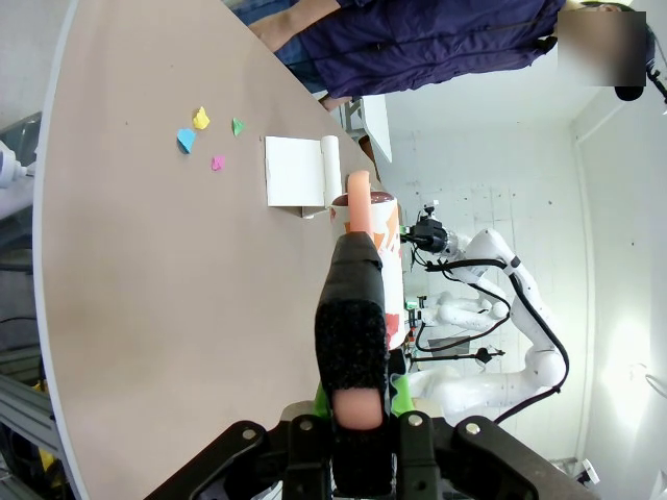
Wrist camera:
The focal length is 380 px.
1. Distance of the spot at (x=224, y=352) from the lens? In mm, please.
388 millimeters.
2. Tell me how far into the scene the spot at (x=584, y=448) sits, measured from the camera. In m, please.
3.213 meters.
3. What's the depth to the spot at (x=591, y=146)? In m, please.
3.106 meters.
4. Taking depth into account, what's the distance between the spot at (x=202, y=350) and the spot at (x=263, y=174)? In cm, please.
26.0 centimeters.
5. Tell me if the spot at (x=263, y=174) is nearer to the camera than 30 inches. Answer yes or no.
Yes.
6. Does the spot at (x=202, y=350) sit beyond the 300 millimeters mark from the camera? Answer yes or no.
Yes.
